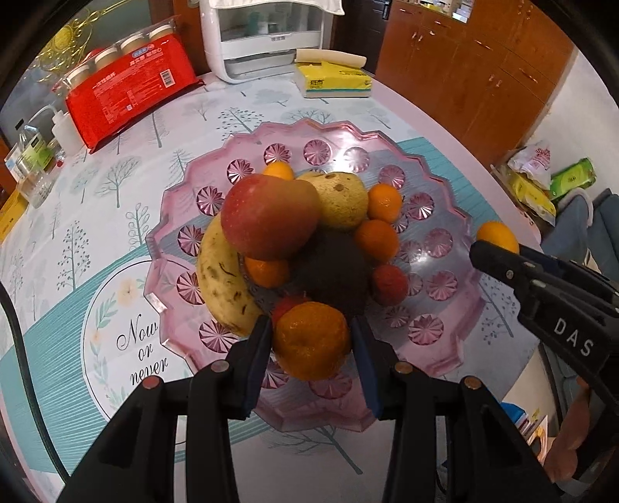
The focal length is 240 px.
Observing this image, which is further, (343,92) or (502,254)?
(343,92)

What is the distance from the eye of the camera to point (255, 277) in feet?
0.603

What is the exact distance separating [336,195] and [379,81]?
228.2cm

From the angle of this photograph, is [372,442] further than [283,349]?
Yes

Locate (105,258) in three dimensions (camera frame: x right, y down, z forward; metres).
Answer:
(-0.251, -0.005, 0.215)

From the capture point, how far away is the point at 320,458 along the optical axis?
0.153 m

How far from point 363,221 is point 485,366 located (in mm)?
210

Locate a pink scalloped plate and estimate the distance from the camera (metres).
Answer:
(445, 217), 0.196 metres

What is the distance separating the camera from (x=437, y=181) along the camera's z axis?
20.1 cm

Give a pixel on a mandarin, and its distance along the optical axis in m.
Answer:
[310, 344], 0.102 m

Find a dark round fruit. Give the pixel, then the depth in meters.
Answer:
(333,271), 0.168 meters

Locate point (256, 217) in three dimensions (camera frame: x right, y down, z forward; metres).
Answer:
(-0.031, -0.027, 0.137)

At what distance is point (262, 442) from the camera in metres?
0.157

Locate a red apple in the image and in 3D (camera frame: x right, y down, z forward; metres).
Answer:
(271, 217), at (-0.022, -0.027, 0.139)

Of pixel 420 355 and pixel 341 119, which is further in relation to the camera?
pixel 341 119

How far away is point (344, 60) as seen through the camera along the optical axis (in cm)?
32.7

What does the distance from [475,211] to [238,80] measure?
1.698 feet

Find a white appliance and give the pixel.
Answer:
(267, 39)

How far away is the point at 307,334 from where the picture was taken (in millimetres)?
104

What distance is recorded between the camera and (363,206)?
189mm

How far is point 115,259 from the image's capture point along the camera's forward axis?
0.708ft

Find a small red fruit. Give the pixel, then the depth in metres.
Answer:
[389,284], 0.177 metres

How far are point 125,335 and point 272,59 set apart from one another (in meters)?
0.561
